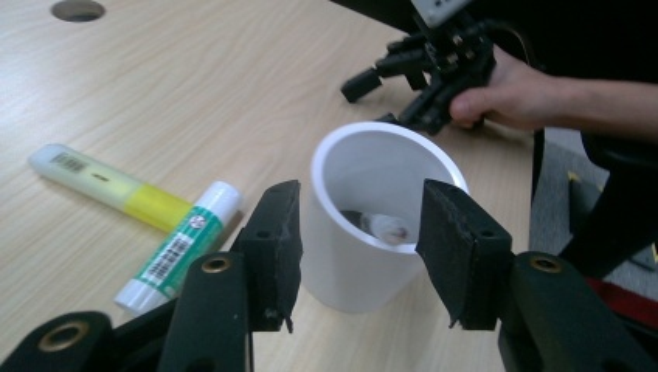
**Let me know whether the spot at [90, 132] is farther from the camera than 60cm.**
no

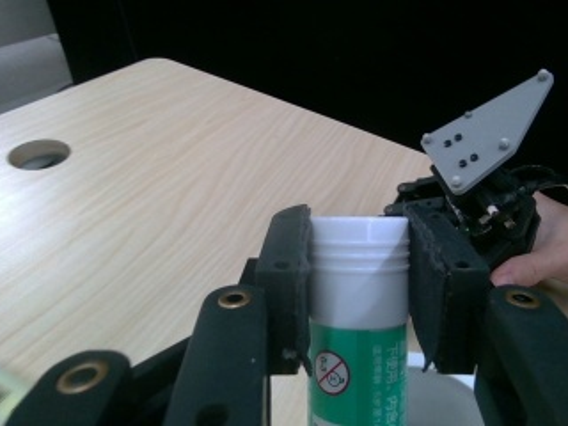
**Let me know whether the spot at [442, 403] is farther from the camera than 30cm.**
no

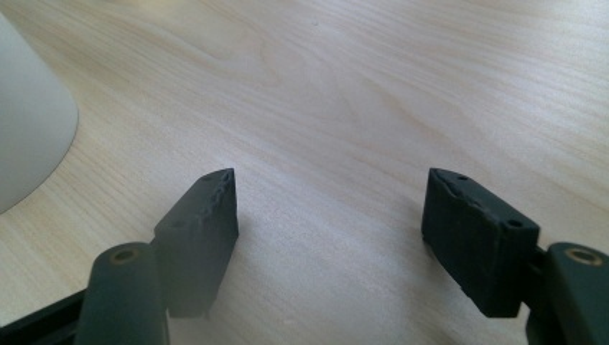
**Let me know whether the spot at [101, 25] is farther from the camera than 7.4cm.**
yes

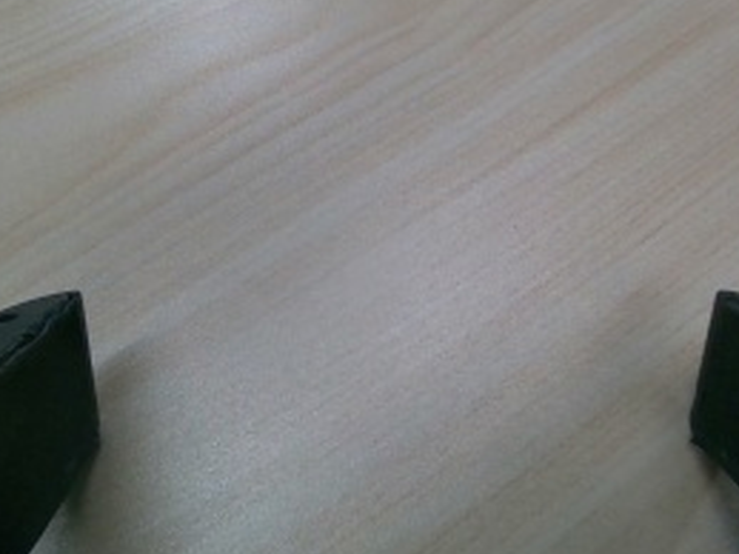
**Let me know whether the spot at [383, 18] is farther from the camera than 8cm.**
yes

